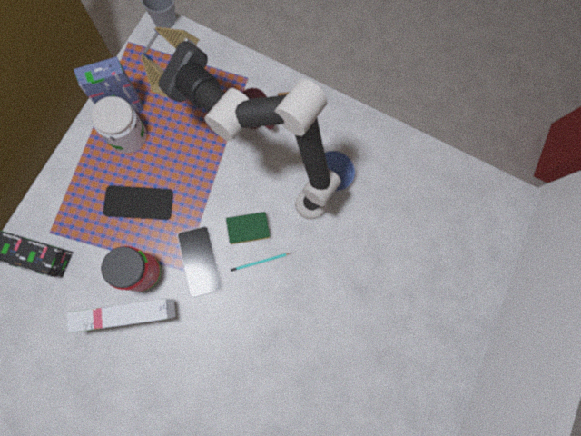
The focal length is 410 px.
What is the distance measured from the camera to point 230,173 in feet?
3.236

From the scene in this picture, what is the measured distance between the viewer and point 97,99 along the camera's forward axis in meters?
0.885

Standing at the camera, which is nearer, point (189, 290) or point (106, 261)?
point (106, 261)

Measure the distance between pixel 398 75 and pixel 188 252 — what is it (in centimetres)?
138.8

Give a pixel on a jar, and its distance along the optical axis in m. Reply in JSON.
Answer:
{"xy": [119, 124], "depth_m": 0.862}

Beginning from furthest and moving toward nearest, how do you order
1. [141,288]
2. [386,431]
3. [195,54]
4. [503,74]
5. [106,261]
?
[503,74] → [386,431] → [141,288] → [106,261] → [195,54]

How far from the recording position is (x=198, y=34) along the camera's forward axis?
105.1cm

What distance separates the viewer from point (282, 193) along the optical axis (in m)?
0.989

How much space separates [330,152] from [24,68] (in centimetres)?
90.4

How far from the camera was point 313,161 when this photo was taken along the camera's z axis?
2.289 ft

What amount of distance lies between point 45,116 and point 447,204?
1261 millimetres

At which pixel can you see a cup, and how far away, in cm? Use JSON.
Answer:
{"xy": [161, 16], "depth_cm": 98.4}

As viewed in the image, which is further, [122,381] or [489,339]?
[489,339]

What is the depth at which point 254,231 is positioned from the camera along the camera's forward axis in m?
0.938

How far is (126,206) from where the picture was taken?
93.9 cm

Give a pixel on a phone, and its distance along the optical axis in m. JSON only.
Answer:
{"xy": [138, 203], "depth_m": 0.943}

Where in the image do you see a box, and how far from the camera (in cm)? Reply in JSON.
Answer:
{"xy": [34, 255], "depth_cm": 83.8}

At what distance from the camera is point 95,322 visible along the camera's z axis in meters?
0.803

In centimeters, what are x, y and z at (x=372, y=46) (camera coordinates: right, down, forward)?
(37.7, -78.4, 188.6)

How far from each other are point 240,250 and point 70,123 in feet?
3.113

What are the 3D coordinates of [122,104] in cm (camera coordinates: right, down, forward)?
(-35.7, -24.1, 87.1)
